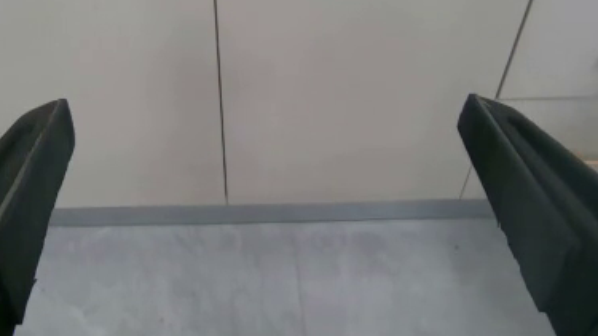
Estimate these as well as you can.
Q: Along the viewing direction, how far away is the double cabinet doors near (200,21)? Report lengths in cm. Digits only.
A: 67.1
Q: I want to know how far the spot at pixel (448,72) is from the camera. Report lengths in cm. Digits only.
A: 77.3
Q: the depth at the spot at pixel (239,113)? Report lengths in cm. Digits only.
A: 79.7
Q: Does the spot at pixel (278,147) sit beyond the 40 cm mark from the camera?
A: yes
